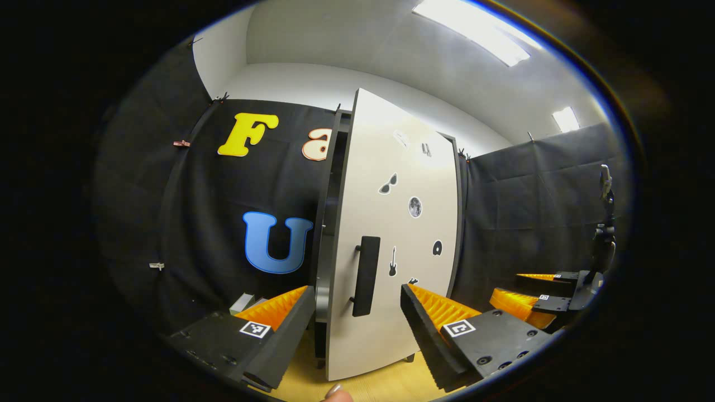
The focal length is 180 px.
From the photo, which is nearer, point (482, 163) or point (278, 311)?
point (278, 311)

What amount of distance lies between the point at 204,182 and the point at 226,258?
0.400 m

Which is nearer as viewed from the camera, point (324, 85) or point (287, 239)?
point (287, 239)

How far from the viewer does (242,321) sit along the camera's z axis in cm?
6.2

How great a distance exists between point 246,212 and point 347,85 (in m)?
1.111

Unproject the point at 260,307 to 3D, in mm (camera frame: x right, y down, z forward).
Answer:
(-63, 77, 86)

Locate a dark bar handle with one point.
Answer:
(366,277)

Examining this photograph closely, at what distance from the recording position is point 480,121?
58.29 inches

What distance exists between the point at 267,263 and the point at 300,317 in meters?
0.714

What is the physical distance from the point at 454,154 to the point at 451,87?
1.454 metres

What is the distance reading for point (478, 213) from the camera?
107.5cm

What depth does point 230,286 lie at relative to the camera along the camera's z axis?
0.586 metres

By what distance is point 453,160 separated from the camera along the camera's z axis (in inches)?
17.28

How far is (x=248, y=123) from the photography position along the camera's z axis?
704 mm

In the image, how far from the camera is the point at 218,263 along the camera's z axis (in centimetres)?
58.0

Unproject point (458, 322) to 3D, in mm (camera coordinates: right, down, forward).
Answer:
(54, 72, 63)

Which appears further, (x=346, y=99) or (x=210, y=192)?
(x=346, y=99)

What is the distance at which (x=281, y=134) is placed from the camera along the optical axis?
0.772 metres
